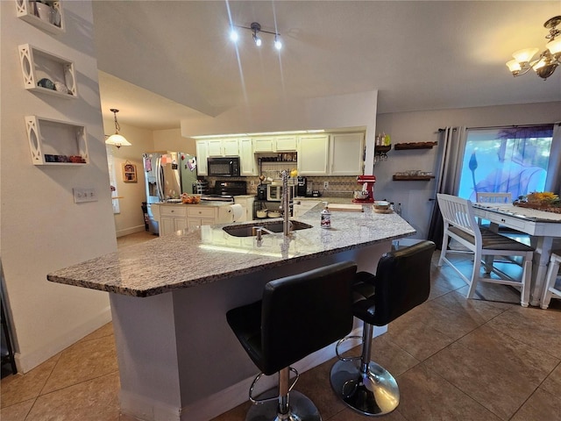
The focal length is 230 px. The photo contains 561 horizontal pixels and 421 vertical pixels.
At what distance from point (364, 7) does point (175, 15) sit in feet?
6.60

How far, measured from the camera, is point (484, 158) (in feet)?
13.0

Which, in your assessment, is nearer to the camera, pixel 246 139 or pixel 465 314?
pixel 465 314

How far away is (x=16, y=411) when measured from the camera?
1.29 m

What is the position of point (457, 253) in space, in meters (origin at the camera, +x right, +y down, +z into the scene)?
(2.93, 0.72, 3.82)

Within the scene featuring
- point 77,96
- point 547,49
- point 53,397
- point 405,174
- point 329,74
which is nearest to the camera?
point 53,397

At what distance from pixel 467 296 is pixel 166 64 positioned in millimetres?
4729

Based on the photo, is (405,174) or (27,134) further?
(405,174)

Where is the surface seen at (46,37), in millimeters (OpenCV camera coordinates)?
(-1638, -1210, 1607)

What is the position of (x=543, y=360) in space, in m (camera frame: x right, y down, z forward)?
(1.88, 1.08, 1.65)

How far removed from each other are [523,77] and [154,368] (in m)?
5.16

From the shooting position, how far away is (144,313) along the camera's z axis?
1094 mm

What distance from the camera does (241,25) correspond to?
2.59 m

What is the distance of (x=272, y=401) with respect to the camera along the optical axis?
4.38 feet

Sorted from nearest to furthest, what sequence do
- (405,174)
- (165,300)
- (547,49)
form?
(165,300)
(547,49)
(405,174)

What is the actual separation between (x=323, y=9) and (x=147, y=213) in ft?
16.2

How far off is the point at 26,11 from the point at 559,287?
490 cm

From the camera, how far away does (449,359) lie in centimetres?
167

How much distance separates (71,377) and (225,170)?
378 cm

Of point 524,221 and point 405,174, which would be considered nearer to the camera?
point 524,221

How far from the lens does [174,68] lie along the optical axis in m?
3.33

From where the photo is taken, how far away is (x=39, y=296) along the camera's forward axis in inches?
64.3

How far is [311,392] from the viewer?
1.40 meters
